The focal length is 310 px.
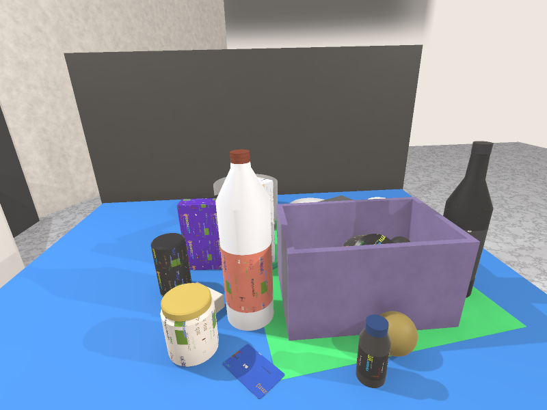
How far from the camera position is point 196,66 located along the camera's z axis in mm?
1017

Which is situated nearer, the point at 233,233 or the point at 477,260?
the point at 233,233

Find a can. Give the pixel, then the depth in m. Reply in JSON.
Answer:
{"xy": [171, 261], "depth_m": 0.598}

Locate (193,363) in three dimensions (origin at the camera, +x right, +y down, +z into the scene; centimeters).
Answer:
(-12.2, 24.3, 47.5)

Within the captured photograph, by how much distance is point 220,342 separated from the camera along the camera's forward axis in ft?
1.727

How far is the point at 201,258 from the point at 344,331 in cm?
35.7

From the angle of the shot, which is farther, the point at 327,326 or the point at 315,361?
the point at 327,326

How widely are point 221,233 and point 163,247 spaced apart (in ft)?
0.527

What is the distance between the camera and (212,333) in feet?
1.591

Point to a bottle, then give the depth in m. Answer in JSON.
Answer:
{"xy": [373, 352], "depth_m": 0.417}

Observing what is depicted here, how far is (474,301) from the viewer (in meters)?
0.604

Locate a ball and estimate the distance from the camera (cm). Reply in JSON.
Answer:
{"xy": [401, 333], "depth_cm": 45.9}

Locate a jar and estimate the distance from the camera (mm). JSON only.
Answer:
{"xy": [189, 324], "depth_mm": 448}

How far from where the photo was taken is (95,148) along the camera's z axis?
43.07 inches

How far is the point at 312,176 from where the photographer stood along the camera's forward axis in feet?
3.891

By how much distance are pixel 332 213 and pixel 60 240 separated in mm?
778

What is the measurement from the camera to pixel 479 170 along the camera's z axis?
1.760ft

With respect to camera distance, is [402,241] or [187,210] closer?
[402,241]

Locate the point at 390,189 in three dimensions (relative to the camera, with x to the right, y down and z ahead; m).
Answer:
(0.457, -0.060, 1.211)

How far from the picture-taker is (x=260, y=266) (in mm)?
507

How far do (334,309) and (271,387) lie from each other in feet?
0.497
